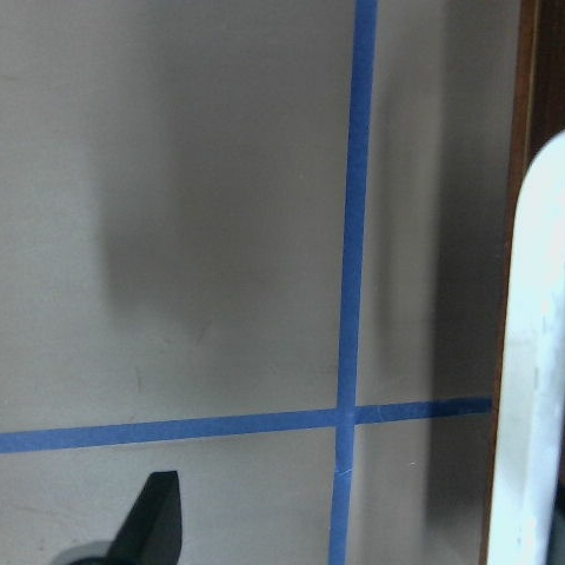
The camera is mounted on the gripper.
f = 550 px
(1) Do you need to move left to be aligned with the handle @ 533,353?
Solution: no
